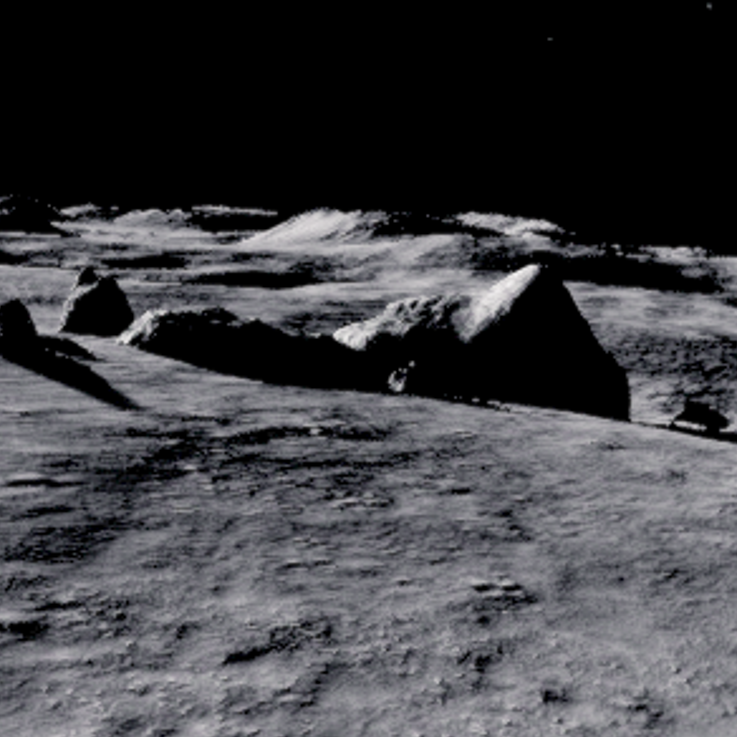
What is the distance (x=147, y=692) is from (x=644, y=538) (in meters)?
11.2

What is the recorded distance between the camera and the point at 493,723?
9.88 meters

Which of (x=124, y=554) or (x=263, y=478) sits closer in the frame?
(x=124, y=554)

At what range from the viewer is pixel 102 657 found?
10054 millimetres

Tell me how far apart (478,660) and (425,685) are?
3.77 ft

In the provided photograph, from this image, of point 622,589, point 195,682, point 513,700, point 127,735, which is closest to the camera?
point 127,735

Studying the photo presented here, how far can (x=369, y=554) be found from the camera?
47.7 ft

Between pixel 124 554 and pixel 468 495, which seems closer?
pixel 124 554

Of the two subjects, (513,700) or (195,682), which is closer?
(195,682)

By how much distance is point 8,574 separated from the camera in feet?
39.1

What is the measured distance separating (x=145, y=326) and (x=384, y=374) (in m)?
11.0

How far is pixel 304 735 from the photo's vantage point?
9074 mm

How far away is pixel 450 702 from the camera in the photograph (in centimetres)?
1018

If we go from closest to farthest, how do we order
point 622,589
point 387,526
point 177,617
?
1. point 177,617
2. point 622,589
3. point 387,526

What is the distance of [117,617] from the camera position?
11119 mm

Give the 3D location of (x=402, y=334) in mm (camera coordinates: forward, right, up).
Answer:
(38172, 1384, 1474)

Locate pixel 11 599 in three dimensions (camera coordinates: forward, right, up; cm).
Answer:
(1116, -521, -339)

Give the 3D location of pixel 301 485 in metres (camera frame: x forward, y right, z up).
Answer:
(17.63, -1.55, -2.63)

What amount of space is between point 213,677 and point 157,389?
15.3 meters

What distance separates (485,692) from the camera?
34.6ft

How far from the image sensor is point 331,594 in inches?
502

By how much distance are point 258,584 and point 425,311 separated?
92.6 feet

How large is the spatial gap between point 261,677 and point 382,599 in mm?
3147
